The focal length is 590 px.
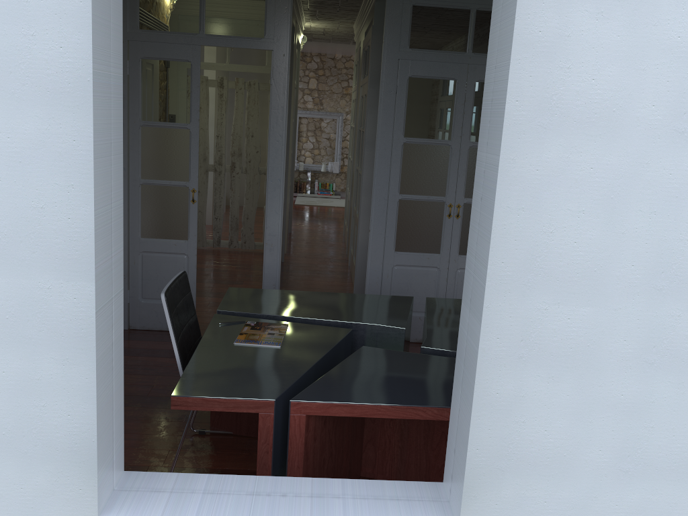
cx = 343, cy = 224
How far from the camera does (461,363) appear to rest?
165cm

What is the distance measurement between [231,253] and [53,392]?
5.63m

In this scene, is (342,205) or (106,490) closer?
(106,490)

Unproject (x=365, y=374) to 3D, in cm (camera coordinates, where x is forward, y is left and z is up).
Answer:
(256, -9, -65)

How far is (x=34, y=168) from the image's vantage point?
1.58 m

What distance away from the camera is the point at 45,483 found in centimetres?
174

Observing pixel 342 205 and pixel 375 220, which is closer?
pixel 375 220

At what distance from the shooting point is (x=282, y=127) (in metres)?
4.40

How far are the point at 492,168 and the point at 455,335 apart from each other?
1.80 m

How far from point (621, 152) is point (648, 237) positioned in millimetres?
257

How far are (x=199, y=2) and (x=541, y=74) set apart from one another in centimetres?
331

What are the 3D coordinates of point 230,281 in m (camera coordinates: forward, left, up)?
(6.11, 1.17, -0.59)

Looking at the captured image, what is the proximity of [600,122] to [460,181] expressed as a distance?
115 inches

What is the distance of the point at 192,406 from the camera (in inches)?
89.7

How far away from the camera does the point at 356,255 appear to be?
5870 mm

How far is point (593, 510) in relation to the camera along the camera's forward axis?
183 cm

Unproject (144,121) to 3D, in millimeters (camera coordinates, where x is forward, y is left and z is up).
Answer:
(4378, 1471, 756)

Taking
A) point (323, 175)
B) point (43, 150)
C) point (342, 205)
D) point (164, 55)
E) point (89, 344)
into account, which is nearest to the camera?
point (43, 150)

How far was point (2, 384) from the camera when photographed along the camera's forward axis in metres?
1.68

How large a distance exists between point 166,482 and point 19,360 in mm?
539

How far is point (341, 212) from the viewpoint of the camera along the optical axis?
1091 centimetres

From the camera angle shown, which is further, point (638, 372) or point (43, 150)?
point (638, 372)

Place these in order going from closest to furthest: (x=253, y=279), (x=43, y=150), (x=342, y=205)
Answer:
(x=43, y=150) → (x=253, y=279) → (x=342, y=205)
